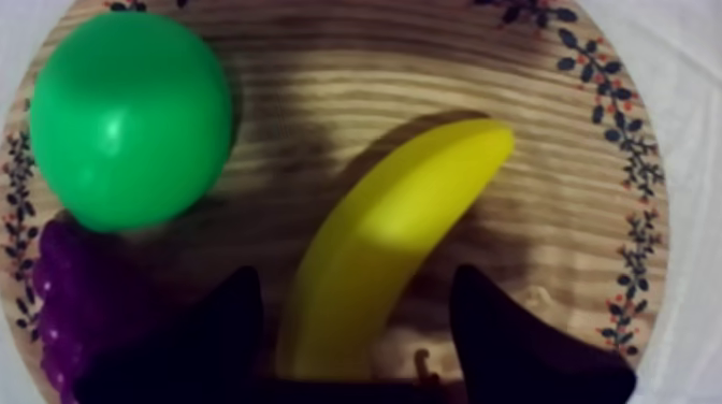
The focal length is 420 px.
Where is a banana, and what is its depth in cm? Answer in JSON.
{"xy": [387, 225], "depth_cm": 11.4}
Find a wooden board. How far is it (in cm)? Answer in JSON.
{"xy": [357, 70], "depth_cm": 13.6}
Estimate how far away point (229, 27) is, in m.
0.129
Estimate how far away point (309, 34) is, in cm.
13.2
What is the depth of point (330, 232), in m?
0.121
